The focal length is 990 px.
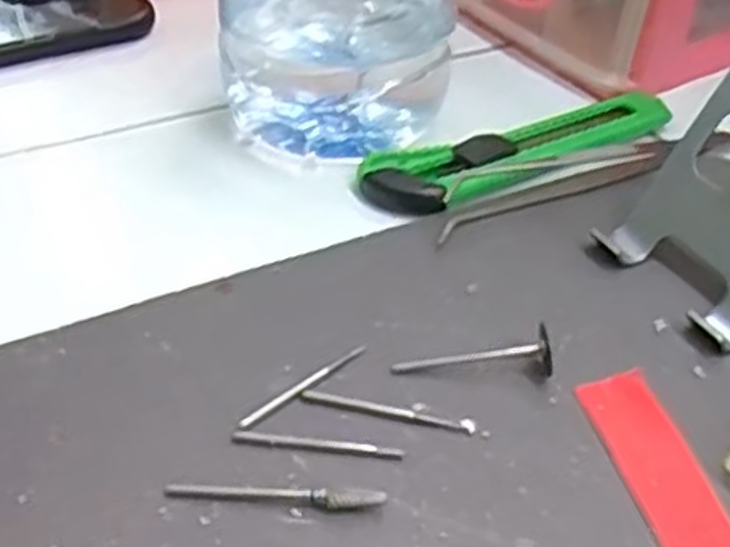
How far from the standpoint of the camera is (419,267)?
307 mm

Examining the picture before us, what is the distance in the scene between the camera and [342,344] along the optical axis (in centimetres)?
27.7

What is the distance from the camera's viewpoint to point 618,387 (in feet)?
0.894

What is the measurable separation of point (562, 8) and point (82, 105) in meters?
0.204

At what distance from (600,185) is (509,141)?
0.036m

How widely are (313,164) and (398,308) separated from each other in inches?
3.30

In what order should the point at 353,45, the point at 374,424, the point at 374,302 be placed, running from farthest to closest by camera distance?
the point at 353,45 > the point at 374,302 > the point at 374,424

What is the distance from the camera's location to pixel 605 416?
265 mm

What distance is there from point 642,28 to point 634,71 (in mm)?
19

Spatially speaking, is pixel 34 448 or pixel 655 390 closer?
pixel 34 448

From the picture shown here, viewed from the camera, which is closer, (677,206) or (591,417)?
(591,417)

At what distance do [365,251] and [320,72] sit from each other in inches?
3.54

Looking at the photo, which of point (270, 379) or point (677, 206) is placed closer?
point (270, 379)

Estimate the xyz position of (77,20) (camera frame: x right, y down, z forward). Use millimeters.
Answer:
(-116, -102, 402)

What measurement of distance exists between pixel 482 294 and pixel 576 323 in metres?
0.030

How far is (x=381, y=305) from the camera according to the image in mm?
291

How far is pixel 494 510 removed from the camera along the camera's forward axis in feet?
0.782

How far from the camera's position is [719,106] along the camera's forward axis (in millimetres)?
306

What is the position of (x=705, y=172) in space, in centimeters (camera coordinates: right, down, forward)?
(10.8, -3.2, 30.8)

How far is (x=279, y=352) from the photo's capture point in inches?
10.65

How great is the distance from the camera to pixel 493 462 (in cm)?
24.9

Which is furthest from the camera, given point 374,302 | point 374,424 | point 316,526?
point 374,302

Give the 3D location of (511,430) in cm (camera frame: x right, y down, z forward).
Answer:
(3.8, 4.1, 25.9)
